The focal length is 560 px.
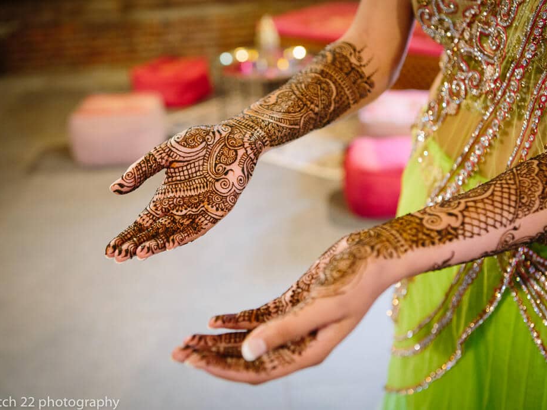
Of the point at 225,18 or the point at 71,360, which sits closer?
the point at 71,360

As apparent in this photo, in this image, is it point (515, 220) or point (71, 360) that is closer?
point (515, 220)

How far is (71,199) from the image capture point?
305 centimetres

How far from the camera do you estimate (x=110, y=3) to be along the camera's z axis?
5767 mm

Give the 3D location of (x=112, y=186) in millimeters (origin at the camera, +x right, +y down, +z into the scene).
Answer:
(-192, -23, 675)

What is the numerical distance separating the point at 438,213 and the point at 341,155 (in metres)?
2.92

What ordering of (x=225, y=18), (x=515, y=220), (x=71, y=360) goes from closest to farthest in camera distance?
(x=515, y=220)
(x=71, y=360)
(x=225, y=18)

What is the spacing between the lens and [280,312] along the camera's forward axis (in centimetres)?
59

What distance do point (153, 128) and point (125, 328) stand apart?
5.81 ft

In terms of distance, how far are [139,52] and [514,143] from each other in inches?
226

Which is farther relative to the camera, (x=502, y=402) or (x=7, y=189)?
(x=7, y=189)

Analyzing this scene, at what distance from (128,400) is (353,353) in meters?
0.73

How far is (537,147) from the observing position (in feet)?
2.23

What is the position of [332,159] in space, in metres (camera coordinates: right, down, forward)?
(0.36, -0.28, 3.41)

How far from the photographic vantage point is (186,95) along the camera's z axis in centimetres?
452

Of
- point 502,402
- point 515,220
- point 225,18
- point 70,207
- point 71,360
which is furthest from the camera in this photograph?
point 225,18

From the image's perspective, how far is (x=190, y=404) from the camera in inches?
66.5

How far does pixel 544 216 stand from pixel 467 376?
32cm

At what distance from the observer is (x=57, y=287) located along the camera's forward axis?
2283 mm

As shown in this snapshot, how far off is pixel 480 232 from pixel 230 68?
3.34m

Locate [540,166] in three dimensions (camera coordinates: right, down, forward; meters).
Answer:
(0.27, -0.04, 0.57)

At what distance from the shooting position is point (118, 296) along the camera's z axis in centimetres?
221

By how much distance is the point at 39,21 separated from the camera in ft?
18.7
